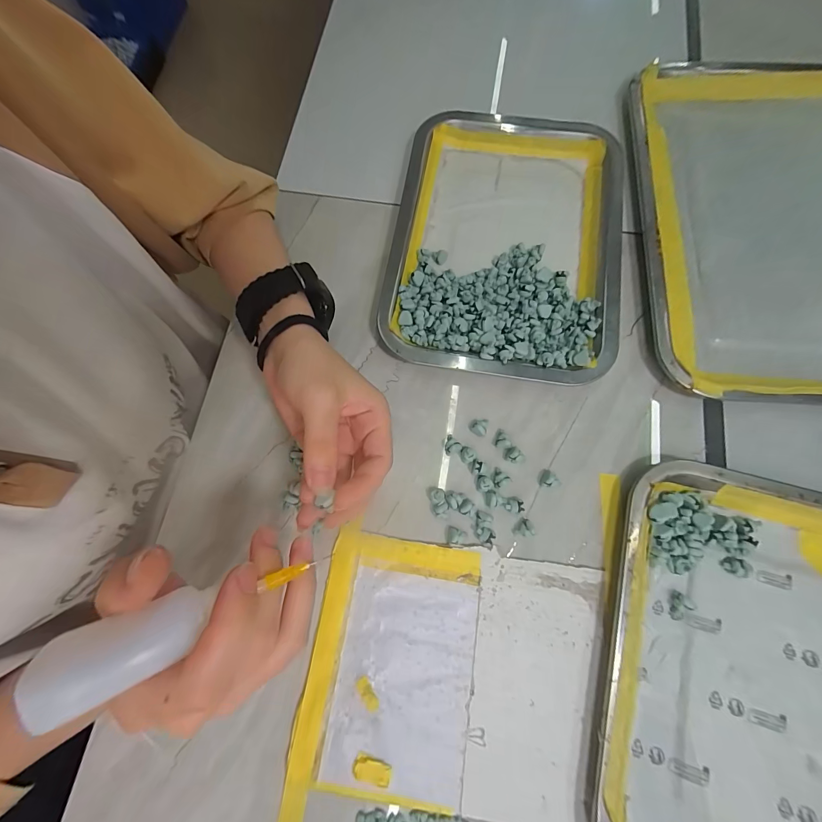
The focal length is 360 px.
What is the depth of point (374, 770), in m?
0.224
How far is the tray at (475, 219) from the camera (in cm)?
32.0
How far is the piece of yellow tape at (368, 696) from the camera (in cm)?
23.7
